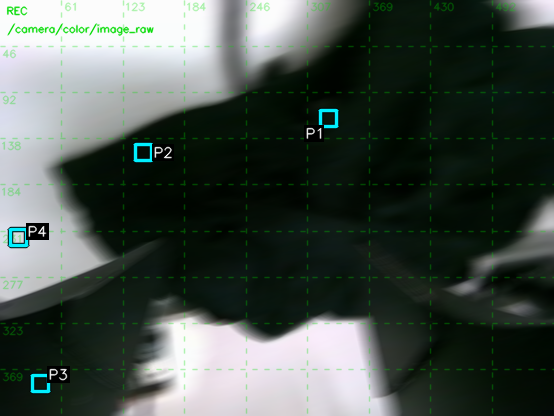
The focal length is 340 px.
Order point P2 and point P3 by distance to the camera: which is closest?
point P3
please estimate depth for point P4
about 8.7 in
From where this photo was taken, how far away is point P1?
about 8.4 in
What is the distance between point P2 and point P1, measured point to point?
about 4.5 in
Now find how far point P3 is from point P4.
about 7.4 in
